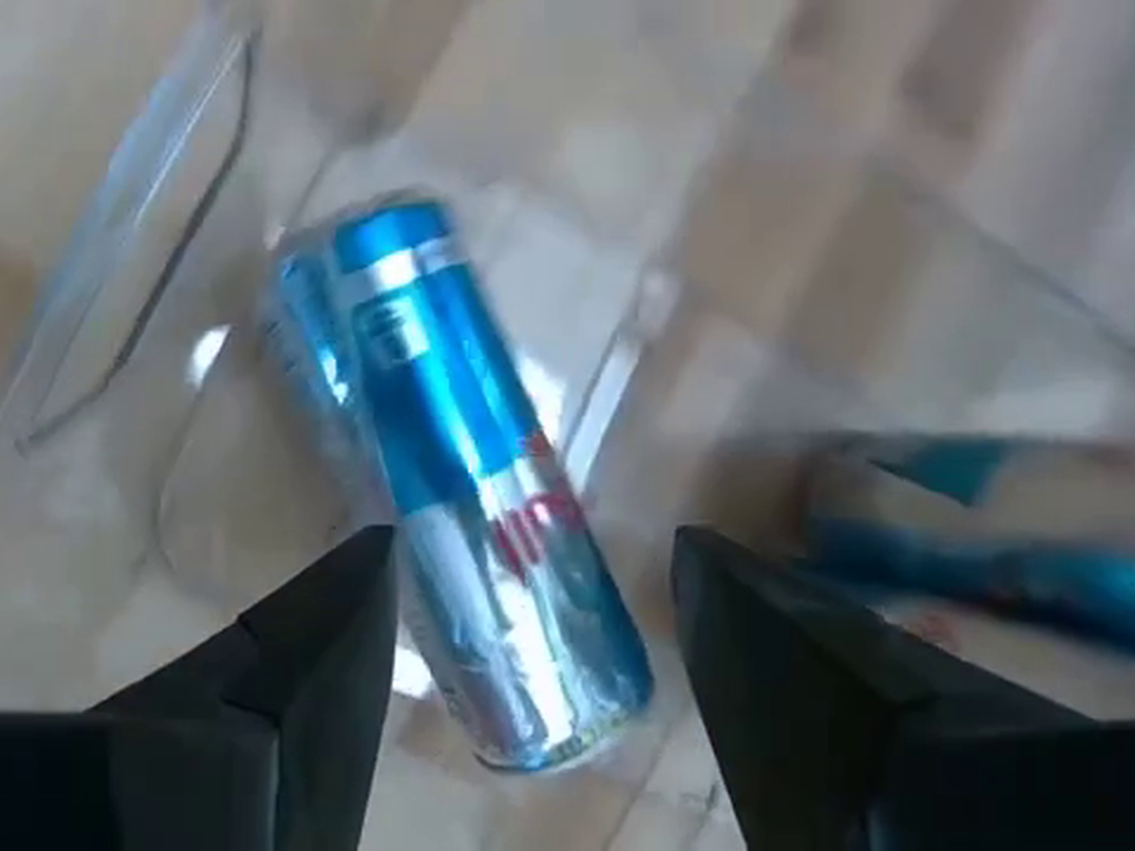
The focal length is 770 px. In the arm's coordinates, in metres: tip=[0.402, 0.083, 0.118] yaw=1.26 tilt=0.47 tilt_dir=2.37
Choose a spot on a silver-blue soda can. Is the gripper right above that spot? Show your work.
Silver-blue soda can: at (521, 622)
Going straight down, the gripper lands at: (450, 531)
Gap right in the picture ~ 0.016 m
Gap up in the picture ~ -0.020 m
Picture right, in the arm's axes = (cos(yaw), sin(yaw)) = (cos(1.26), sin(1.26)) = (0.306, 0.952)
Picture up, in the arm's axes = (-sin(yaw), cos(yaw)) = (-0.952, 0.306)
Move = gap right * picture right + gap up * picture up = 0.016 * (0.306, 0.952) + (-0.020) * (-0.952, 0.306) = (0.024, 0.009) m
New position = tip + move = (0.402, 0.083) + (0.024, 0.009) = (0.426, 0.092) m
Distance to move = sqrt(0.024**2 + 0.009**2) = 0.026 m
Lined up (within 0.02 m)? 0.026 >= 0.02, so no
